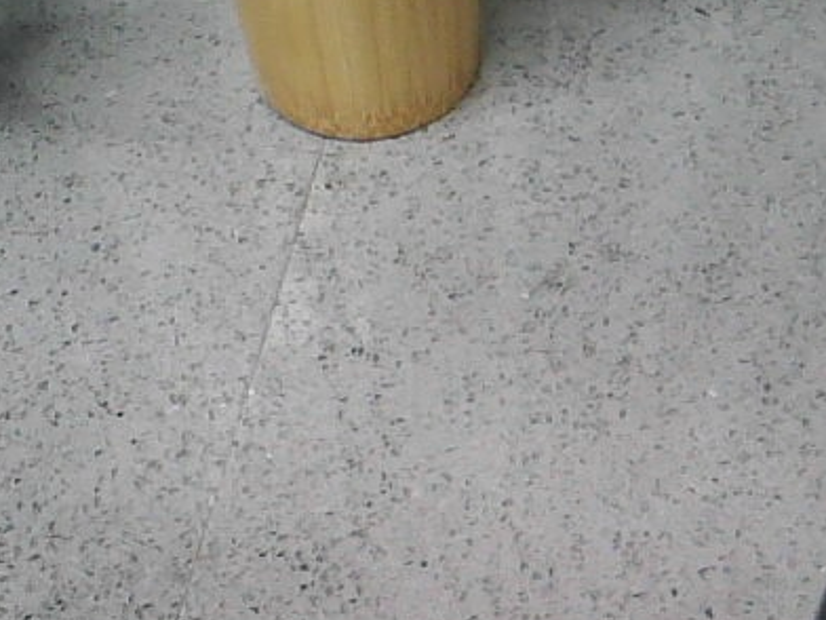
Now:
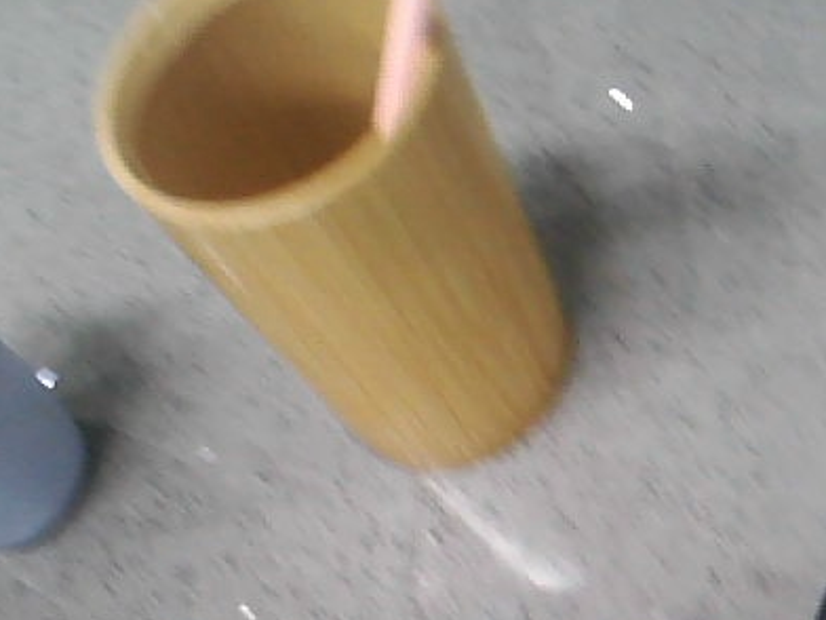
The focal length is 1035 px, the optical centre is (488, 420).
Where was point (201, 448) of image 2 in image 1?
[106, 87]
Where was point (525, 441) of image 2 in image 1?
[426, 129]
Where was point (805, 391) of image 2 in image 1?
[673, 130]
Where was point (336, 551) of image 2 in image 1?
[231, 186]
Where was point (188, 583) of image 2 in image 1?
[75, 191]
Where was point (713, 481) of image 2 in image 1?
[585, 182]
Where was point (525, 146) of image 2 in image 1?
out of view
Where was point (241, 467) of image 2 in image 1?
[145, 107]
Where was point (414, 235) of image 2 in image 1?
out of view
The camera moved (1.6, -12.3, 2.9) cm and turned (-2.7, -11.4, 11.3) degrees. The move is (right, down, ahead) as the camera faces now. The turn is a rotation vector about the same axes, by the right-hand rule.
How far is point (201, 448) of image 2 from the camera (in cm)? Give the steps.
Same point in image 1: (106, 87)
Lens distortion: small
Corrected for the turn = (106, 87) rotated by (2.7, 11.4, -11.3) degrees = (263, 112)
Shift in y = 112 - 448 = -336 px
Pixels from centre = 112 - 420 = -308 px
Depth = (focal length · move down - pixels from centre · move ahead) / shift = (1035 · (-12.3) - (-308) · 2.9) / (-336) = (-12730.5 - (-893.2)) / (-336) = -11837.3 / (-336) = 35.2 cm
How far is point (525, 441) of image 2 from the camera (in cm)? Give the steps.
Same point in image 1: (426, 129)
Lens distortion: small
Corrected for the turn = (426, 129) rotated by (2.7, 11.4, -11.3) degrees = (570, 73)
Shift in y = 73 - 441 = -368 px
Pixels from centre = 73 - 420 = -347 px
Depth = (focal length · move down - pixels from centre · move ahead) / shift = (1035 · (-12.3) - (-347) · 2.9) / (-368) = (-12730.5 - (-1006.3)) / (-368) = -11724.2 / (-368) = 31.9 cm
